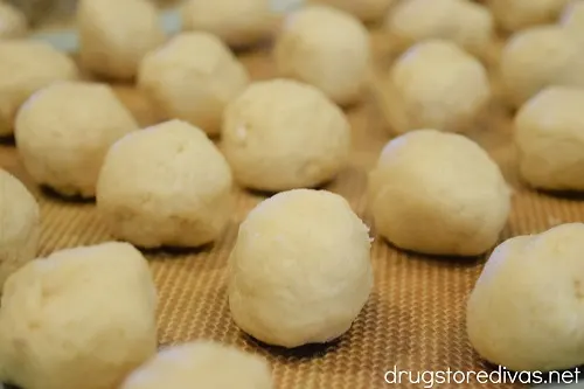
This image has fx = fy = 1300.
In reality, the round dough ball at (299,269) is 1.1 inches wide.
The distance from the camera to the round dough ball at (299,269) is 9.7 inches.
